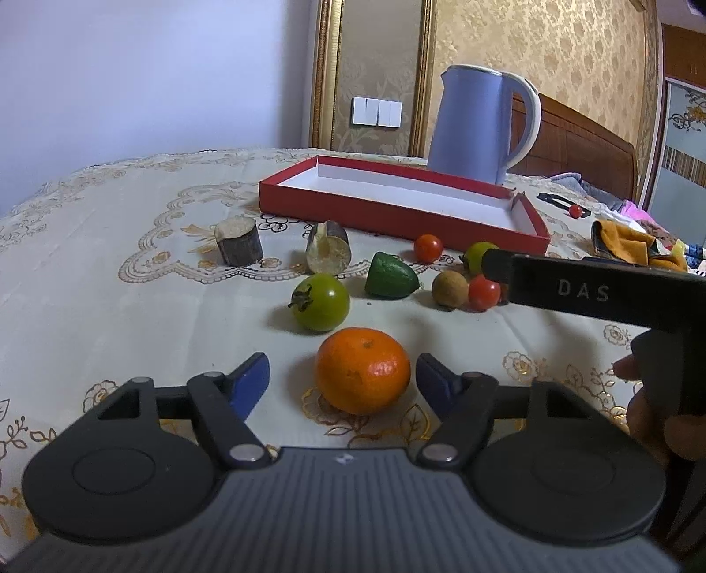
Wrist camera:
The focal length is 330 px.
I'm trying to tell which is farther from the camera, the spot at pixel (247, 521) or the spot at pixel (200, 147).
=> The spot at pixel (200, 147)
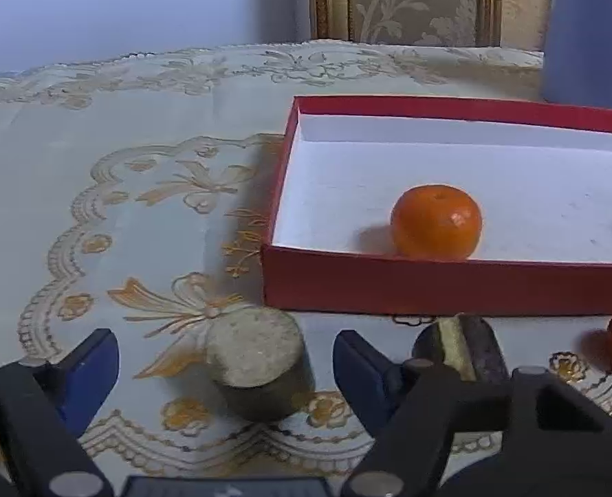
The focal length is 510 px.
I'm trying to tell which is farther from the camera, the spot at pixel (126, 251) or the spot at pixel (108, 9).
=> The spot at pixel (108, 9)
